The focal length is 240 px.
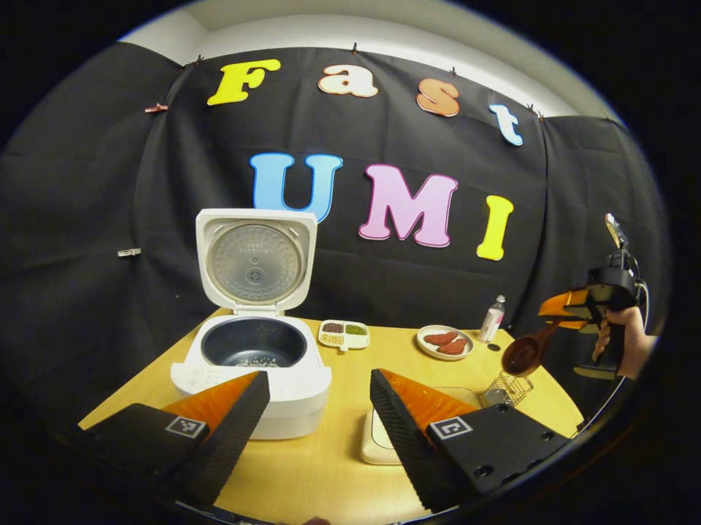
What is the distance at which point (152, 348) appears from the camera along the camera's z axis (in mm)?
699

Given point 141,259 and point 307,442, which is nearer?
point 307,442

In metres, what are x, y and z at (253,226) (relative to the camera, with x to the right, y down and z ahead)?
(-0.181, -0.079, 0.410)

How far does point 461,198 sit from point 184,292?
1.209m

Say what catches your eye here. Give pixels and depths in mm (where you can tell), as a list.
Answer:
- white rice cooker (291, 397): 232 mm
- small divided dish (344, 334): 706 mm
- wooden table (315, 466)
- white dish (376, 437): 306 mm
- small bottle (493, 319): 716 mm
- wire chopstick holder (505, 389)

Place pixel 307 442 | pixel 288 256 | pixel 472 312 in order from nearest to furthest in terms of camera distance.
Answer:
pixel 307 442 < pixel 288 256 < pixel 472 312

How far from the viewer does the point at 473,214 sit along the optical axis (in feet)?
2.746

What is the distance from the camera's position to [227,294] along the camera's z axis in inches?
17.79

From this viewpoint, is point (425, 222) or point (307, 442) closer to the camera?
point (307, 442)

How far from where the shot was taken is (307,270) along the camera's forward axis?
471 mm

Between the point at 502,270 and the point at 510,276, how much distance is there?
0.070 meters

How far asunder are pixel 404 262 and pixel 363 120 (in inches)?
25.27

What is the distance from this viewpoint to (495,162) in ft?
2.647

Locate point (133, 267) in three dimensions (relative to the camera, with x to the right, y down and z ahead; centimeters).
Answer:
(-86.6, 1.9, 64.0)

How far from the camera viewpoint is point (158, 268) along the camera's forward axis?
0.711 meters

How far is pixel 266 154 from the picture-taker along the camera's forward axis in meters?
0.729

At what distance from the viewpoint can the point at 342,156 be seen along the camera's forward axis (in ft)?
2.520

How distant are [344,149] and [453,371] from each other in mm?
897
